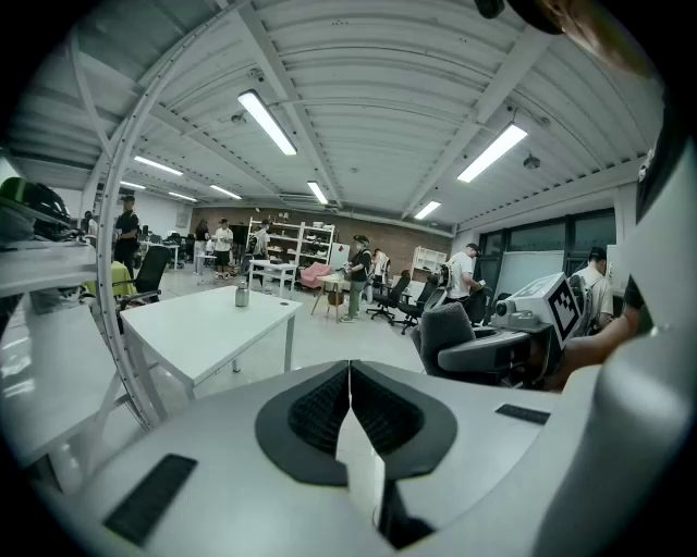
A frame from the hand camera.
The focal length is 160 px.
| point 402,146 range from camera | 195.0 centimeters |
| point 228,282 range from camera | 368.6 centimeters |
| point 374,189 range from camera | 364.0 centimeters |
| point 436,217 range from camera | 439.4 centimeters |
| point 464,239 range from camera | 412.6 centimeters |
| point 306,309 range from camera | 314.2 centimeters |
